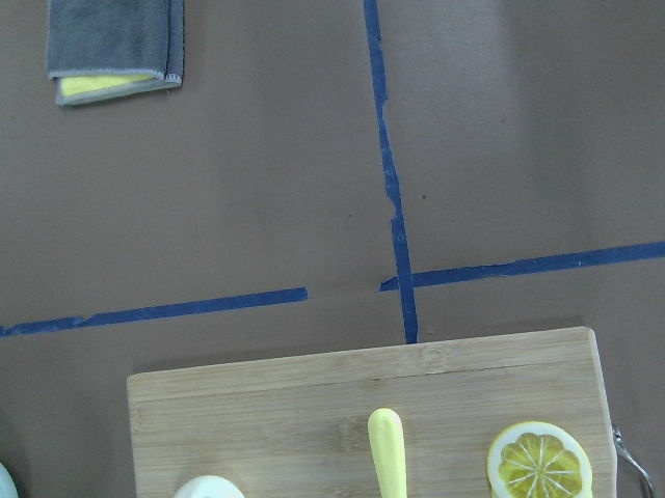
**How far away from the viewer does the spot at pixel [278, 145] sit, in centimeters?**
36.8

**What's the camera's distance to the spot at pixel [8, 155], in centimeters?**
42.6

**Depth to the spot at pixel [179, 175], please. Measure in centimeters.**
38.6

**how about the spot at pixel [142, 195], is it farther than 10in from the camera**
Yes.

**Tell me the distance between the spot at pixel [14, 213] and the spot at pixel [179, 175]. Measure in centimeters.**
16.3

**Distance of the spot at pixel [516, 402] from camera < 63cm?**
Yes.

